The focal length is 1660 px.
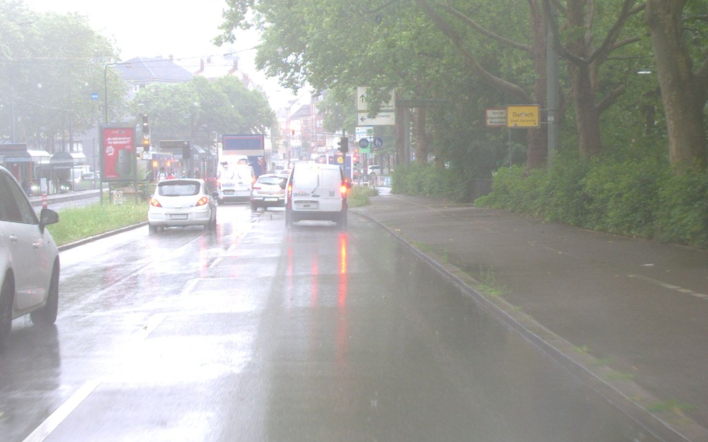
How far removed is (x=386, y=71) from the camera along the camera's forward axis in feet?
219

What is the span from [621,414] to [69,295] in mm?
7026

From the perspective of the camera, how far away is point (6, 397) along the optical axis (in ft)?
44.0

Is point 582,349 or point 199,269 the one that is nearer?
point 582,349

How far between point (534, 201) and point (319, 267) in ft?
31.1

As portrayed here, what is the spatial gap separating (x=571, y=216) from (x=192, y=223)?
10.0 m

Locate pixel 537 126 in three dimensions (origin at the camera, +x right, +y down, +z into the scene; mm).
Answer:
(5158, -2642, 46746)

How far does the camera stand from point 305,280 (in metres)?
46.0

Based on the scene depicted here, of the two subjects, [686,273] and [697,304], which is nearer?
[697,304]

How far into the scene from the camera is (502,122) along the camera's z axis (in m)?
57.1

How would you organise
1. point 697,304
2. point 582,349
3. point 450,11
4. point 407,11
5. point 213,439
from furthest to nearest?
point 407,11 > point 450,11 > point 697,304 > point 582,349 > point 213,439

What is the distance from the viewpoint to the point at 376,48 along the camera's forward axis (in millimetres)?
59332

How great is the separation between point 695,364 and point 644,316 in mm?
4223

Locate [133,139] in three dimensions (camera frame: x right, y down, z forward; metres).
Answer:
(-7.69, -2.85, 57.86)

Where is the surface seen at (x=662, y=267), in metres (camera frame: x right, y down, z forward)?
(4.43, 0.67, 23.85)

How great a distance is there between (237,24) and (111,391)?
128 feet

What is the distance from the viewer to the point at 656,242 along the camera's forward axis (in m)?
31.5

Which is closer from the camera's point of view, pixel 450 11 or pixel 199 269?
pixel 199 269

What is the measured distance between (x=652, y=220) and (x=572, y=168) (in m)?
10.7

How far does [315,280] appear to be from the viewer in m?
46.0

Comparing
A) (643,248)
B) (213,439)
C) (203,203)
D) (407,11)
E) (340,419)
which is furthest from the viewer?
(407,11)

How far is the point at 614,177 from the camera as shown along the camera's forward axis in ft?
119

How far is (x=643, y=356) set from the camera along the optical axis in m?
13.5
